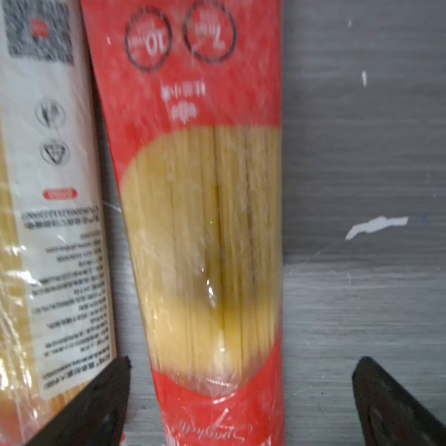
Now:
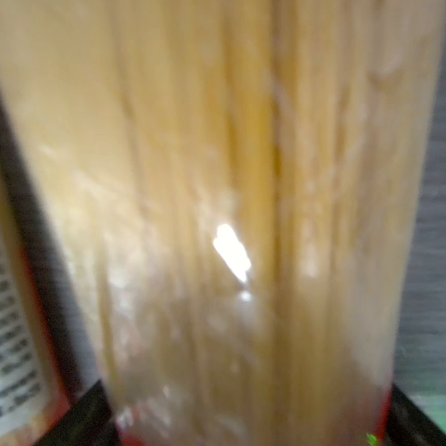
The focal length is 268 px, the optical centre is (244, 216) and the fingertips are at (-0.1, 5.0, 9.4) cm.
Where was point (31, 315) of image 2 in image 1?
[110, 316]
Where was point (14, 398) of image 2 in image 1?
[99, 359]
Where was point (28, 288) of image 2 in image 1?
[110, 302]
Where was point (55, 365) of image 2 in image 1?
[115, 346]
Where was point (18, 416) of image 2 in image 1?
[99, 369]
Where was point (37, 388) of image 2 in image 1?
[108, 356]
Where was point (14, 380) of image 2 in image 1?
[100, 349]
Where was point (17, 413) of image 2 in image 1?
[99, 367]
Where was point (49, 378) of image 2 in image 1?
[113, 352]
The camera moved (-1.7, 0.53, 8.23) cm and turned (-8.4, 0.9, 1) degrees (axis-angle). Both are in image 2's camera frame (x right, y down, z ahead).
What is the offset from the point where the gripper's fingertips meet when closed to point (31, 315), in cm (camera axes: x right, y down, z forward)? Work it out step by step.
In image 1: (110, 316)
Lens distortion: small
Without the rotation = (110, 316) rotated by (8.4, -0.9, -1) degrees = (112, 276)
Parallax in x = 112 - 31 = 81 px
Pixels from centre = 112 - 244 = -132 px
Depth = (focal length · move right - pixels from centre · move ahead) / parallax = (268 · (-1.7) - (-132) · 8.23) / 81 = (-455.6 - (-1086.36)) / 81 = 630.76 / 81 = 7.8 cm
Right of the camera ≈ -6.2 cm
Down from the camera ≈ 2.7 cm
Offset = (right, down, depth) - fingertips = (-6.2, 2.7, 7.8) - (-0.1, 5.0, 9.4) = (-6.1, -2.3, -1.6) cm
Between the fingers? no
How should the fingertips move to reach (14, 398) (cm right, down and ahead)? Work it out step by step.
In image 1: (99, 359)
Lens distortion: small
Without the rotation = (99, 359) rotated by (8.4, -0.9, -1) degrees = (105, 315)
Parallax in x = 105 - 14 = 91 px
Pixels from centre = 105 - 244 = -139 px
Depth = (focal length · move right - pixels from centre · move ahead) / parallax = (268 · (-1.7) - (-139) · 8.23) / 91 = (-455.6 - (-1143.97)) / 91 = 688.37 / 91 = 7.6 cm
Right of the camera ≈ -6.5 cm
Down from the camera ≈ 4.9 cm
Offset = (right, down, depth) - fingertips = (-6.5, 4.9, 7.6) - (-0.1, 5.0, 9.4) = (-6.4, -0.1, -1.8) cm
Between the fingers? no
